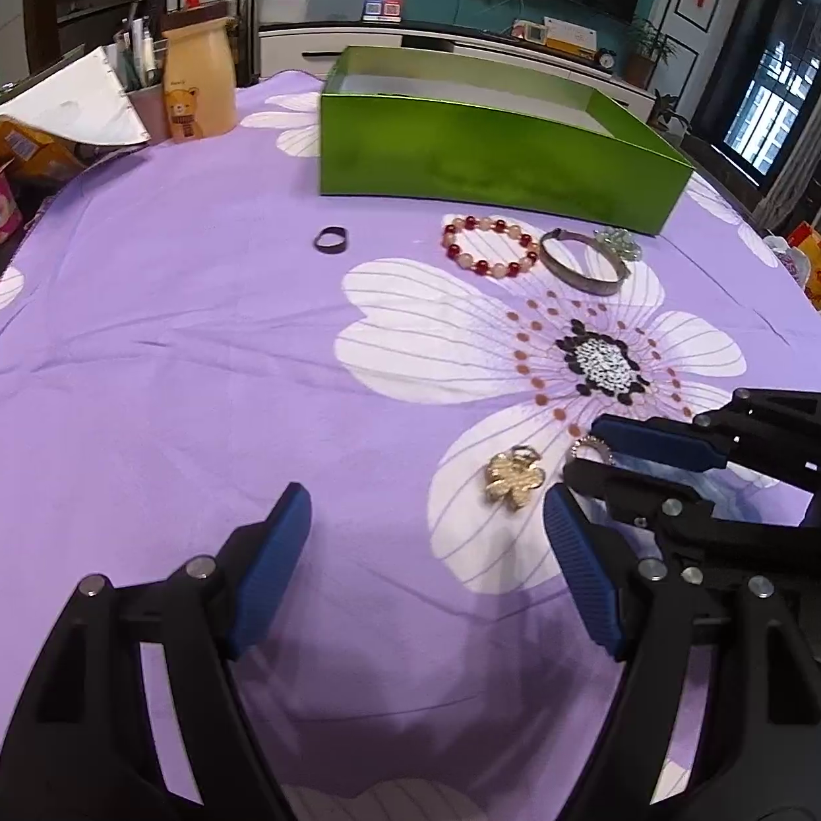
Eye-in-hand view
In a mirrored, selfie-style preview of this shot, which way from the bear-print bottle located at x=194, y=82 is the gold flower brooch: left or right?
left
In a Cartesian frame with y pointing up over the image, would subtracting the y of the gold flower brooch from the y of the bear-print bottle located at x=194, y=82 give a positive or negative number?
positive
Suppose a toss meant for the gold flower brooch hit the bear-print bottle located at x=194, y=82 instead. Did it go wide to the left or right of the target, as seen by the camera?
left
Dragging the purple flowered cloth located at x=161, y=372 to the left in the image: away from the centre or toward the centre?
away from the centre
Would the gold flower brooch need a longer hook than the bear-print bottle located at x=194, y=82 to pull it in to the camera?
no
